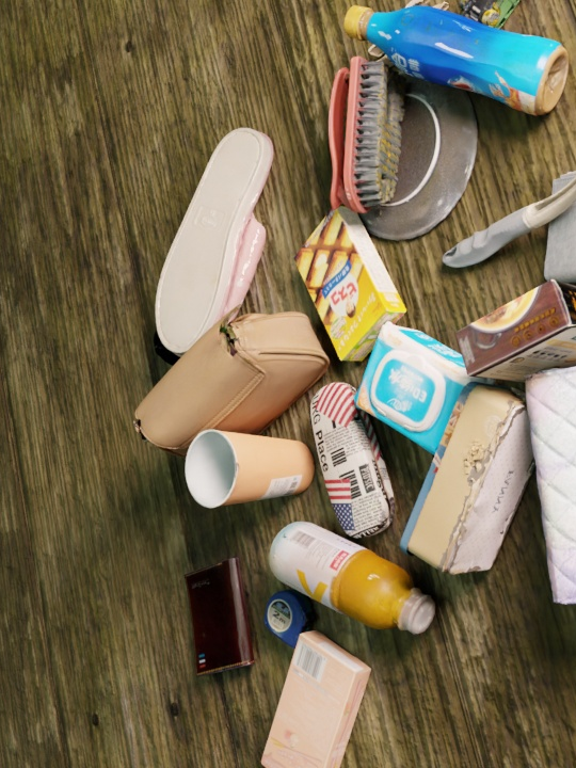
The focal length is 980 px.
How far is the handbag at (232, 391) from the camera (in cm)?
103.5
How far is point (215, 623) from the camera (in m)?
1.114
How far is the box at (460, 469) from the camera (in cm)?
87.3
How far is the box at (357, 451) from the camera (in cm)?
100.0
